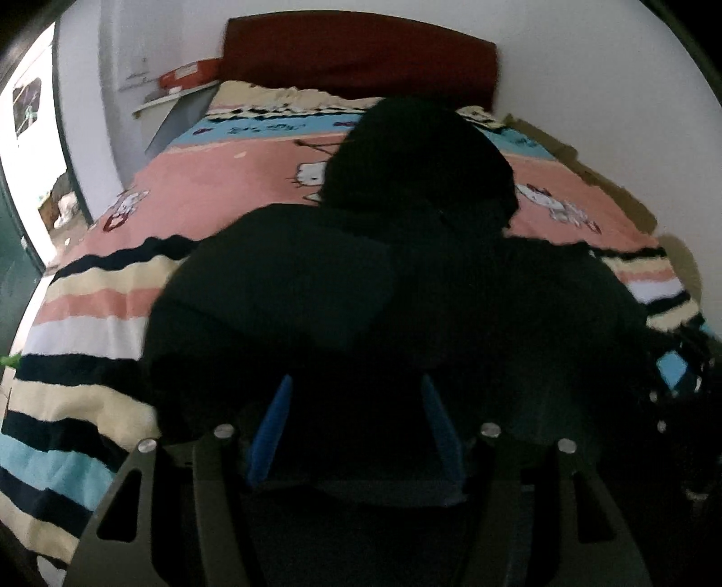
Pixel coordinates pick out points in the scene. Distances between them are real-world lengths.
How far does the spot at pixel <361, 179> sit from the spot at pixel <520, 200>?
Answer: 452 millimeters
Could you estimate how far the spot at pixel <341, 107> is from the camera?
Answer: 939 millimeters
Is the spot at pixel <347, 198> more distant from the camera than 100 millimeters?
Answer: yes
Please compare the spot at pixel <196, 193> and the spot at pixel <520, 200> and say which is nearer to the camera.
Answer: the spot at pixel <196, 193>
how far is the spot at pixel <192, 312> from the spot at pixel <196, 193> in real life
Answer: 385 millimeters
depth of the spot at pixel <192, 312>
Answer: 116 millimeters
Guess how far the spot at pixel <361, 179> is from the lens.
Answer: 289 millimeters
